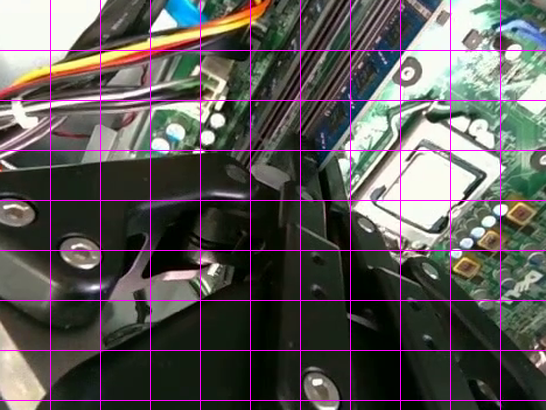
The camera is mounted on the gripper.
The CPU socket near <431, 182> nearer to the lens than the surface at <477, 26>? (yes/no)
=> No
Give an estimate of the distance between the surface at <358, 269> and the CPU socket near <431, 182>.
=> About 107 millimeters
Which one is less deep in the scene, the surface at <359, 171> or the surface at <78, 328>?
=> The surface at <78, 328>
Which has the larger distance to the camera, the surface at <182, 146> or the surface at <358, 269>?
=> The surface at <182, 146>
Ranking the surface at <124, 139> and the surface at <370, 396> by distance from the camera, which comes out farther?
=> The surface at <124, 139>
